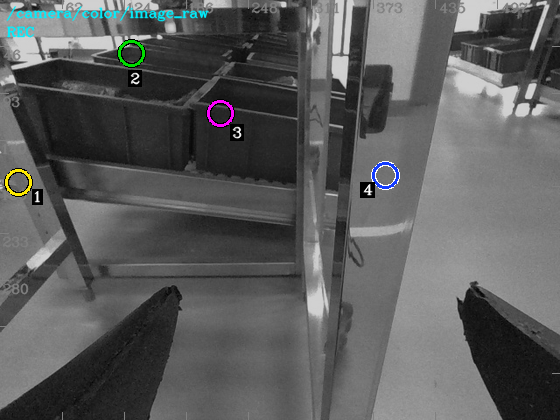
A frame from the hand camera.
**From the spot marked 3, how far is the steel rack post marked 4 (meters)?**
approximately 0.696 m

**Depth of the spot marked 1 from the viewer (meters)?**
approximately 0.781 m

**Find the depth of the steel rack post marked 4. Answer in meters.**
approximately 0.180 m

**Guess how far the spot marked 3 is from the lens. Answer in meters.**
approximately 0.808 m

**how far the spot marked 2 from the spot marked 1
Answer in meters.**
approximately 0.853 m

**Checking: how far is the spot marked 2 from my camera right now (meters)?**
approximately 1.404 m

